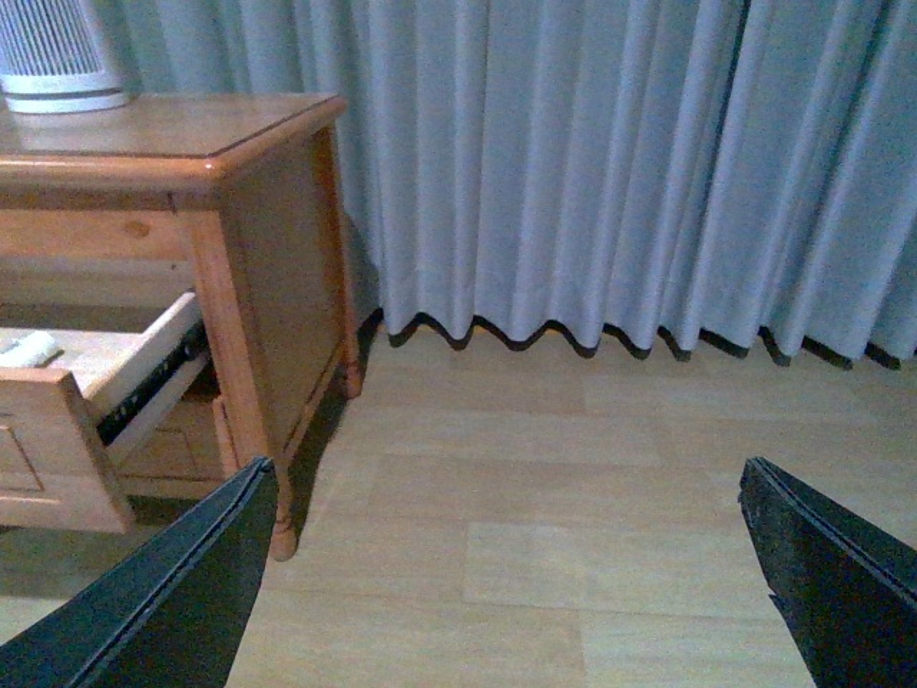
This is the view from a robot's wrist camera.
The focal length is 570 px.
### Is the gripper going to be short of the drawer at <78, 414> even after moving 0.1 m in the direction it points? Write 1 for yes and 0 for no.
1

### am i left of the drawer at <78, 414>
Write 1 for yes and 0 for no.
0

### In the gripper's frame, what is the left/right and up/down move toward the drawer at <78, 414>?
left by 0.258 m, down by 0.152 m

